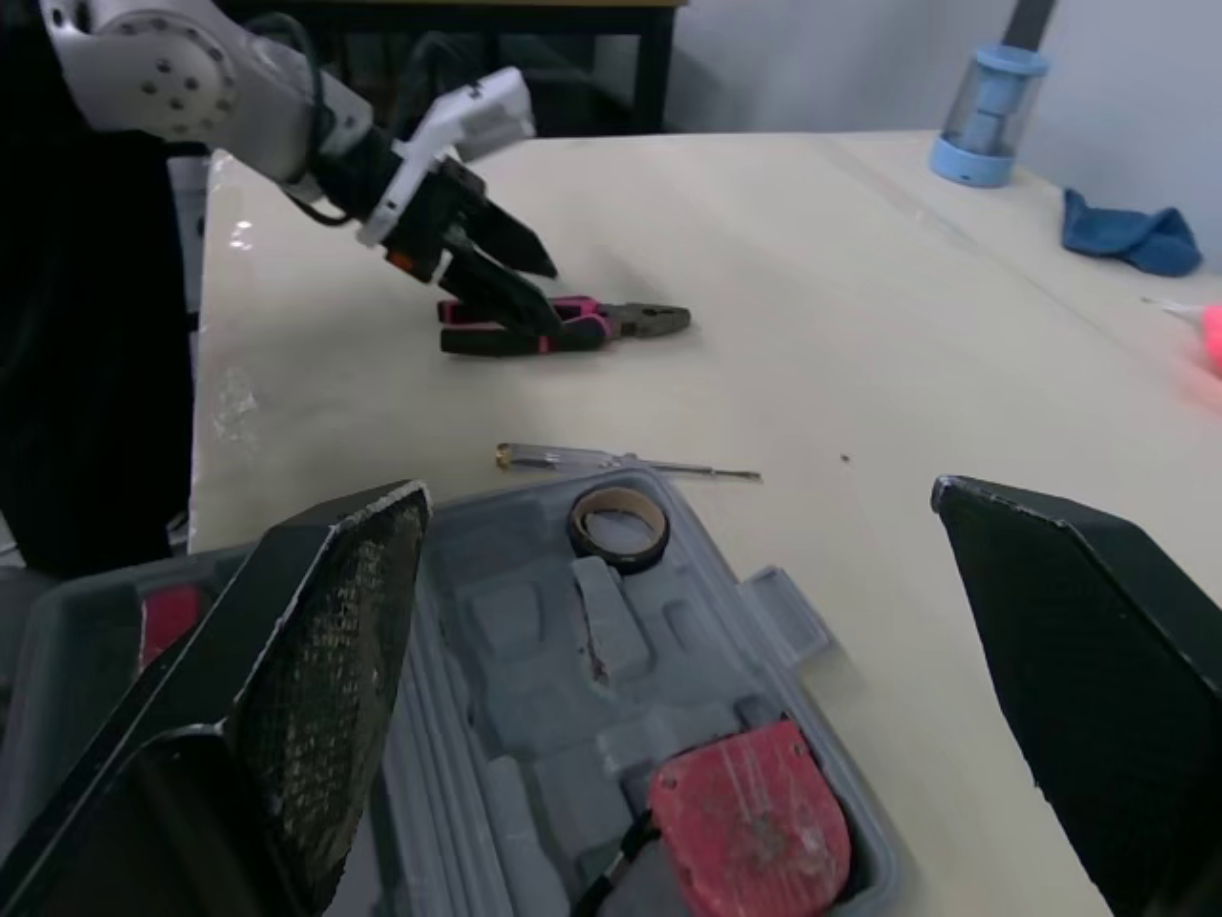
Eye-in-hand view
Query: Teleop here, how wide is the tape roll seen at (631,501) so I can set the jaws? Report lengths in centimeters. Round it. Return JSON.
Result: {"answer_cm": 4}
